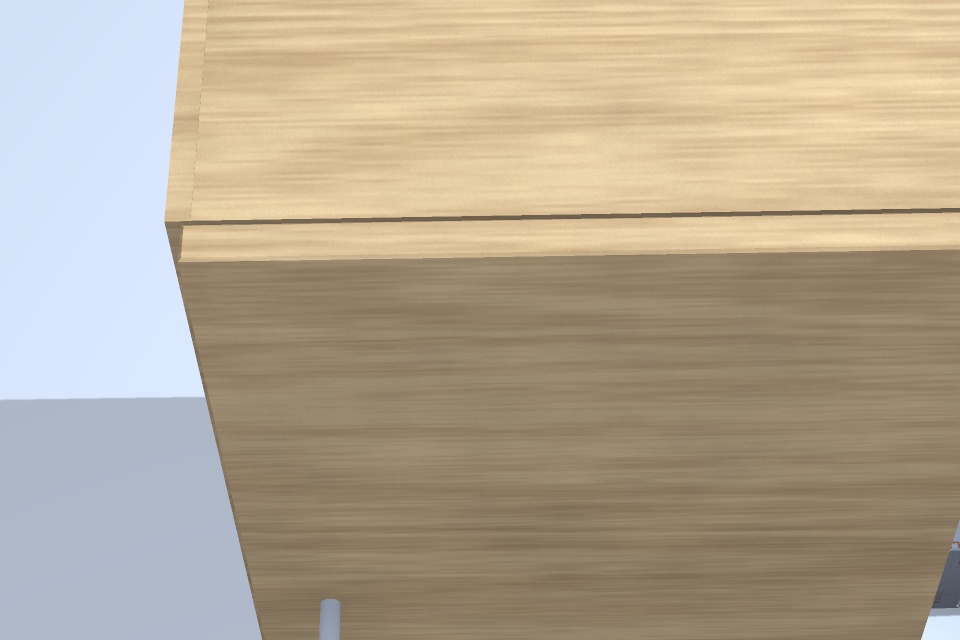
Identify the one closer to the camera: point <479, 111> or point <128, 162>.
point <479, 111>
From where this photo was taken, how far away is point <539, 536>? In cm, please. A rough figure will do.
84 centimetres
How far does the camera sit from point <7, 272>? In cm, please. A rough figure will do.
138 centimetres
